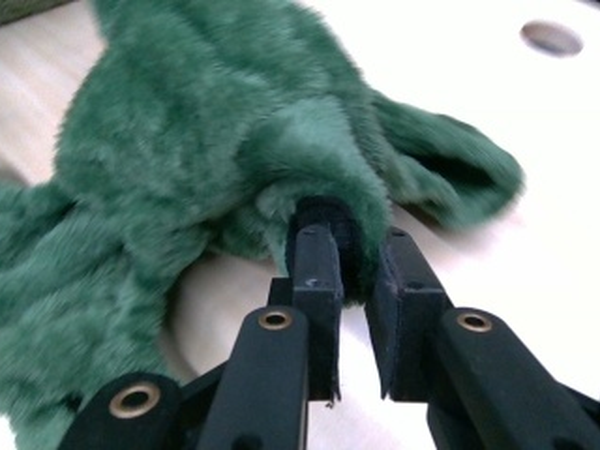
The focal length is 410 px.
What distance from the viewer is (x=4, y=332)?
146mm

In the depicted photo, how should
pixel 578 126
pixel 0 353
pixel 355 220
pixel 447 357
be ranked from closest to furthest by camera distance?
1. pixel 447 357
2. pixel 355 220
3. pixel 0 353
4. pixel 578 126

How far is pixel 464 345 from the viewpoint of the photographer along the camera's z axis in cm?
6.2

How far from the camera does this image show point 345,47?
0.306 metres

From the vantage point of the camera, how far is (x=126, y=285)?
0.162 meters

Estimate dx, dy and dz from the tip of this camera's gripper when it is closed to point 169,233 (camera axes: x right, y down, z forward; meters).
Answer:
(-0.059, -0.003, 0.037)

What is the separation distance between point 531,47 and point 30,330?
374mm

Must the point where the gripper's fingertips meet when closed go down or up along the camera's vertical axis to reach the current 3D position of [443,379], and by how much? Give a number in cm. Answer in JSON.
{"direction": "down", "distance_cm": 2.0}

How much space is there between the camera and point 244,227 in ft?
0.537

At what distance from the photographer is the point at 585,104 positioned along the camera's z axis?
28.1cm

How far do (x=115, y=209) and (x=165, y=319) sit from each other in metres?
0.062

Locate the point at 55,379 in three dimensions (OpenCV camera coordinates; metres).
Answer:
(-0.080, 0.051, 0.135)

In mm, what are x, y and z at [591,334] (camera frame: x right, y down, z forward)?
(138, 52, 188)

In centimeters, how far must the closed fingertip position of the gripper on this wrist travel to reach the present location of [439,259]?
11.4

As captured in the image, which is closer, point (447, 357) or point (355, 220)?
point (447, 357)

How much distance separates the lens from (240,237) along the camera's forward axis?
0.555 feet

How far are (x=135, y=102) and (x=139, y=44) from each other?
0.053 ft

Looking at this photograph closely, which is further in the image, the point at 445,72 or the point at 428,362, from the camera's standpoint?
the point at 445,72

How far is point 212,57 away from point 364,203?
56 mm

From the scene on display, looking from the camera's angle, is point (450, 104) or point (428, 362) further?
point (450, 104)

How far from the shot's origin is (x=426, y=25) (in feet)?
1.077

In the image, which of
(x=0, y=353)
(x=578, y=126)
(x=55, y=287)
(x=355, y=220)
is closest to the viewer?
(x=355, y=220)

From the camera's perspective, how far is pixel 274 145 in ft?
0.332

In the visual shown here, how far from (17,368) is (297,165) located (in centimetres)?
11.5

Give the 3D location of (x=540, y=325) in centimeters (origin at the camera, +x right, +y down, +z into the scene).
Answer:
(11.4, 4.8, 19.0)

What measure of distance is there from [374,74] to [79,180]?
0.708 ft

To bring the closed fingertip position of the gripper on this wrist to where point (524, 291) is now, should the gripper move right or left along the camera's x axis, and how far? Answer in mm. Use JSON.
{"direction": "right", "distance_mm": 100}
